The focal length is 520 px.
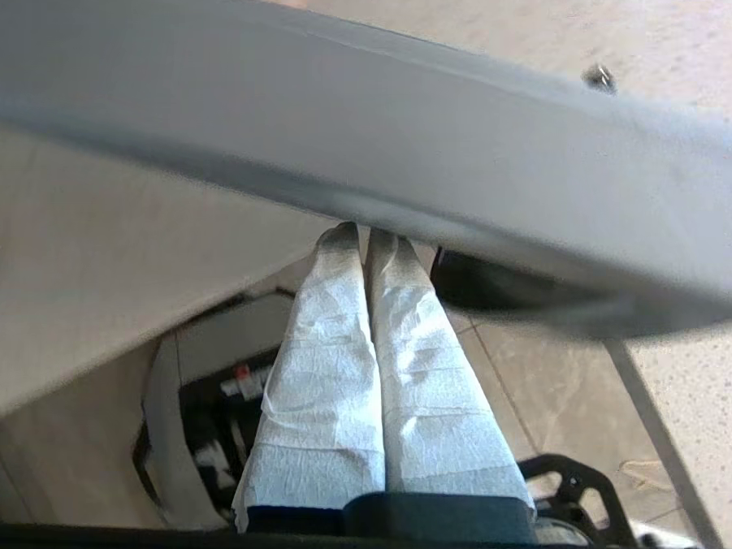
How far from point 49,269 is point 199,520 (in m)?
0.801

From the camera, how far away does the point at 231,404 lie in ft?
3.237

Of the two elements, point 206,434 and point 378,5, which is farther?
point 206,434

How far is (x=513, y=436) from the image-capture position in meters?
1.222

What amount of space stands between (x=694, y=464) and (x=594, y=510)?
0.079 m

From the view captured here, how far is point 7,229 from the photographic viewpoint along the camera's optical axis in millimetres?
365

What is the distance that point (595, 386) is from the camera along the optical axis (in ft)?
3.949

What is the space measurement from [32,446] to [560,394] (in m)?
1.232

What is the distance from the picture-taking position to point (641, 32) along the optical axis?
1.228 feet

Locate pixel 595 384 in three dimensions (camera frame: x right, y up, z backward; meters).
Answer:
(0.496, -0.240, -1.203)

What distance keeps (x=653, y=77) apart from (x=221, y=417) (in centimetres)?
87.5

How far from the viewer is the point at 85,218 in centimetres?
36.7

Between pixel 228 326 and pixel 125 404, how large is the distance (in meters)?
0.416

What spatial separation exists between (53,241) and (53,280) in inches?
1.16

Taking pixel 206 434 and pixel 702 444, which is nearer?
pixel 702 444

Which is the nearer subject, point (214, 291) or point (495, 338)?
point (214, 291)

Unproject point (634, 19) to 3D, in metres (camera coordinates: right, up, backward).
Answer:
(0.180, 0.173, -0.373)

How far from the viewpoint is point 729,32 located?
0.380m

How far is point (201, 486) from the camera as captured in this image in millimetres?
1000

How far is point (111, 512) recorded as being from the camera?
1201mm

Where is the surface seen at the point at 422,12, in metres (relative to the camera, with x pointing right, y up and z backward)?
(0.038, 0.181, -0.365)
